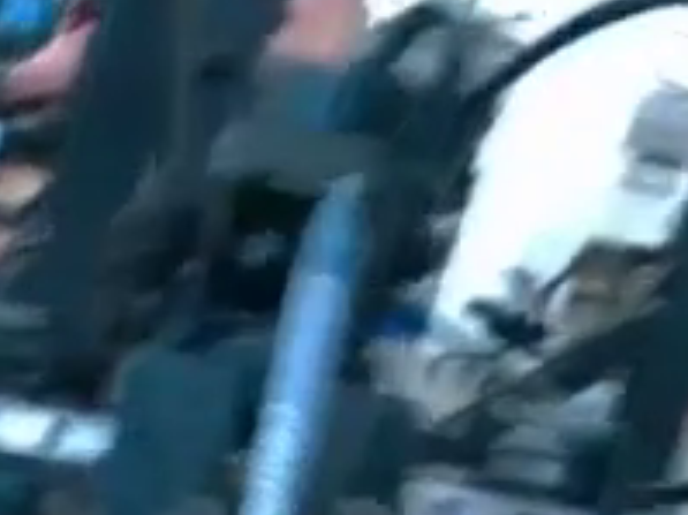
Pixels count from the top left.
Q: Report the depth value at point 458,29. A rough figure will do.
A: About 0.51 meters
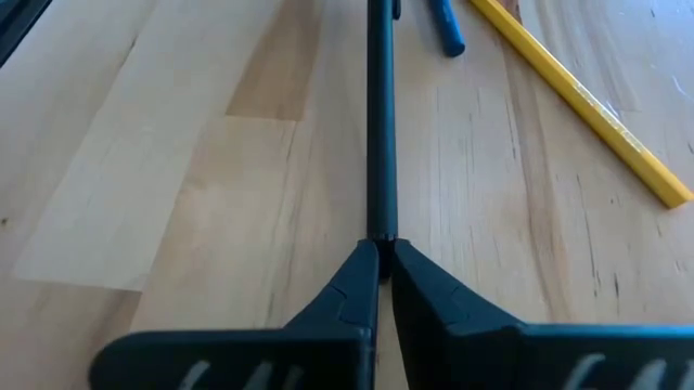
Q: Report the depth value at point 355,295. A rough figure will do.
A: About 0.07 meters
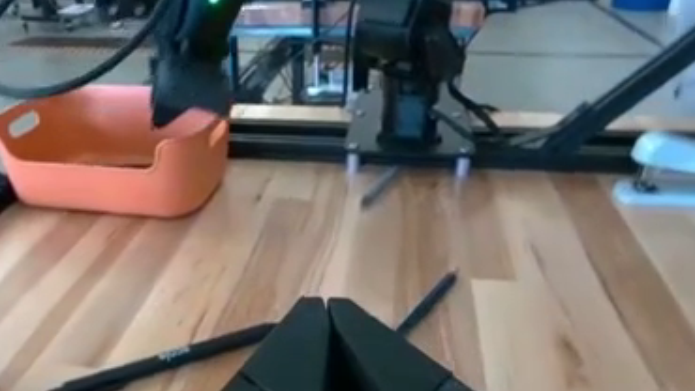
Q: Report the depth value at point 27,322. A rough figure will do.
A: About 0.38 meters
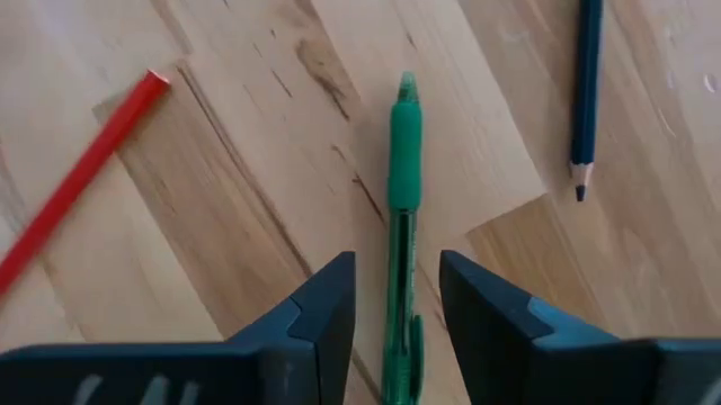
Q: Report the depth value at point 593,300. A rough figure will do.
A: About 0.13 meters
